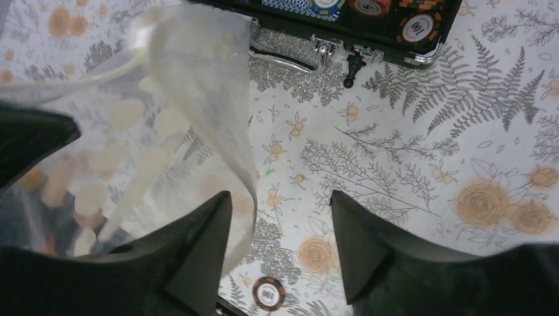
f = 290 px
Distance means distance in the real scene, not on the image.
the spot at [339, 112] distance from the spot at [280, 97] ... 7.0 cm.
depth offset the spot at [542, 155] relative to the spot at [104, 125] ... -15.0 cm.
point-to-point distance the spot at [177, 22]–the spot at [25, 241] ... 37.7 cm.
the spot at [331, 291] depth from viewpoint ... 31.3 cm.
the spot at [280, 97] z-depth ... 32.8 cm.
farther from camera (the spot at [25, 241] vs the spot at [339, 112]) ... The spot at [25, 241].
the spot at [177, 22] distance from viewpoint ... 36.0 cm.
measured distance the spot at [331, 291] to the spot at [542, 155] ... 24.3 cm.
